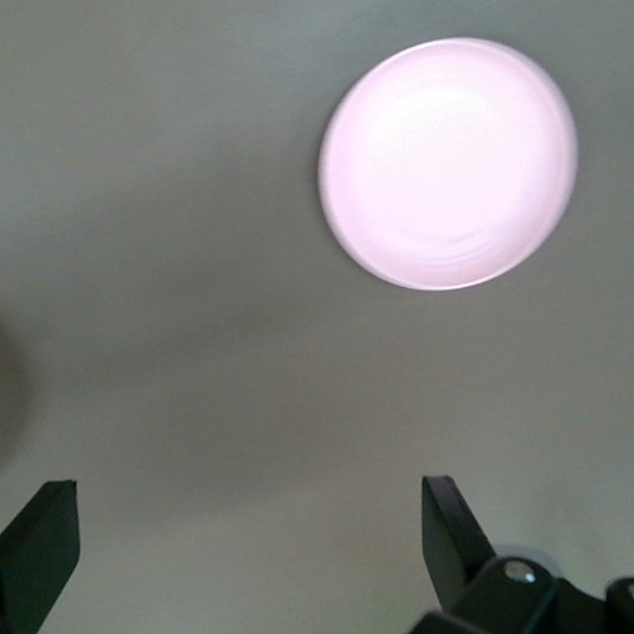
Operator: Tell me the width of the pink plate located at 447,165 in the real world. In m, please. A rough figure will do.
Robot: 0.20 meters
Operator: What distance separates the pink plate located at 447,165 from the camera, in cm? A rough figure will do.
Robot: 48 centimeters
